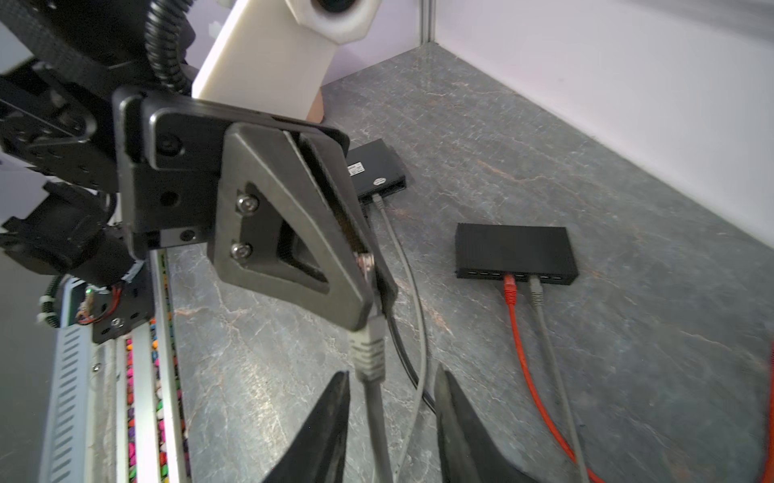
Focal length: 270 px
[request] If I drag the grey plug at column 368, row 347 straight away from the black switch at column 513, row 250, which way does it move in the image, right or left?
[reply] Left
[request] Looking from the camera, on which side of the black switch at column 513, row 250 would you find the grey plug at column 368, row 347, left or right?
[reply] Left
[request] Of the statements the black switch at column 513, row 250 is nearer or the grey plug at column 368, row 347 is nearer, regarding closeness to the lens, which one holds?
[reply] The grey plug is nearer
